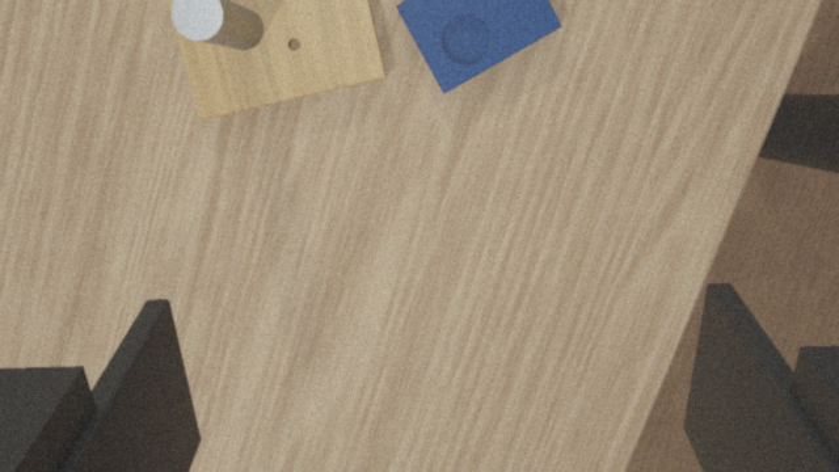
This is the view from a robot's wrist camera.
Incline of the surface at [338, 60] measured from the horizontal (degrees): 0
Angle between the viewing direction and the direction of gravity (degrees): 11
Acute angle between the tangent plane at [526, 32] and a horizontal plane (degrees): 0
